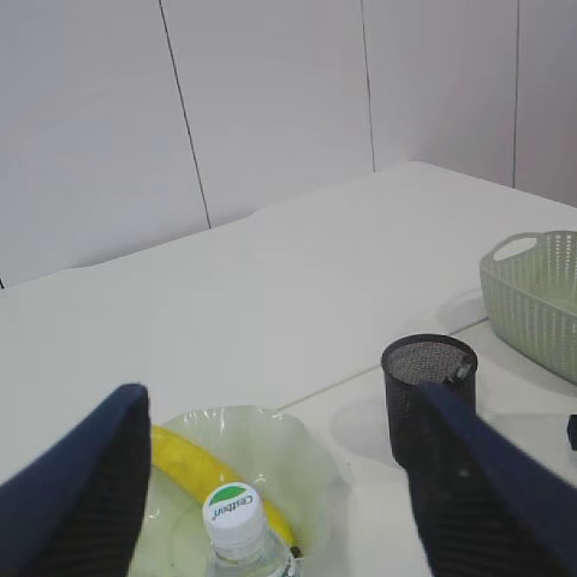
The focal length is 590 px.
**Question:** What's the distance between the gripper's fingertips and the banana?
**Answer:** 17.3 inches.

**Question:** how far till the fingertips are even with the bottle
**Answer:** 5.5 inches.

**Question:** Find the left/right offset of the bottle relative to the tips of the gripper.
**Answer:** 0.5 inches left.

